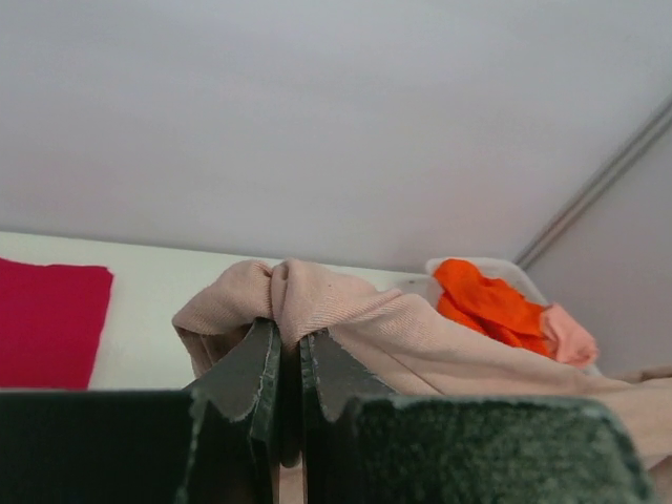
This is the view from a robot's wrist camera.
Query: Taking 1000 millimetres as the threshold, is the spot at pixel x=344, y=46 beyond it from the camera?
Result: no
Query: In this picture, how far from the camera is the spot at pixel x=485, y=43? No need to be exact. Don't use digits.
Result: six hundred seventy-three millimetres
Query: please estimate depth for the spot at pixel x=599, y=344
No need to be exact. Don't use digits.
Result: nine hundred forty-nine millimetres
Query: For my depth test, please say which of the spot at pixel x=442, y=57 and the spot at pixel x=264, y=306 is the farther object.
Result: the spot at pixel x=442, y=57
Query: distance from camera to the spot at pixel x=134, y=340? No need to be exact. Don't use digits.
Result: six hundred sixty-eight millimetres
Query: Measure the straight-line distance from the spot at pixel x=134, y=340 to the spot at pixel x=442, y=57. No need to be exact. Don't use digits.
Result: six hundred twenty millimetres
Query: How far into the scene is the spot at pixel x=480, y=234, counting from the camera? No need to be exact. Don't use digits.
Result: one thousand five millimetres
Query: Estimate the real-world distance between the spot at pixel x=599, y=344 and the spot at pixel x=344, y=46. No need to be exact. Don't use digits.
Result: seven hundred sixty-seven millimetres
